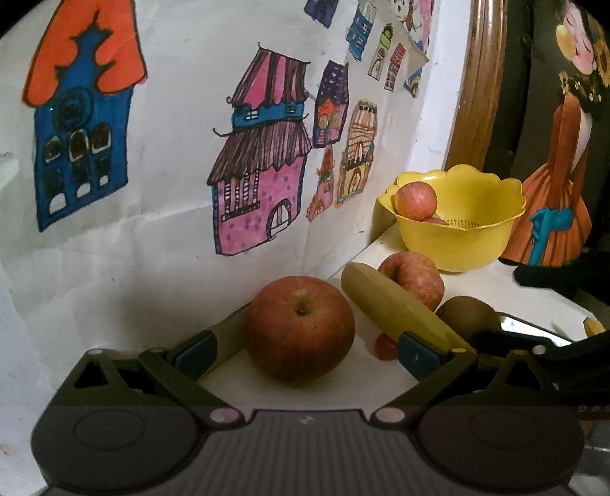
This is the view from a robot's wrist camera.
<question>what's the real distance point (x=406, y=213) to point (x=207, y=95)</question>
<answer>Around 32.3cm.</answer>
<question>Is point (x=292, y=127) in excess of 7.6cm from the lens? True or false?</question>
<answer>True.</answer>
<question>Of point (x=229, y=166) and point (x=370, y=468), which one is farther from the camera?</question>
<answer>Point (x=229, y=166).</answer>
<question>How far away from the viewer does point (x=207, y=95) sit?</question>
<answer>Around 9.3cm.</answer>
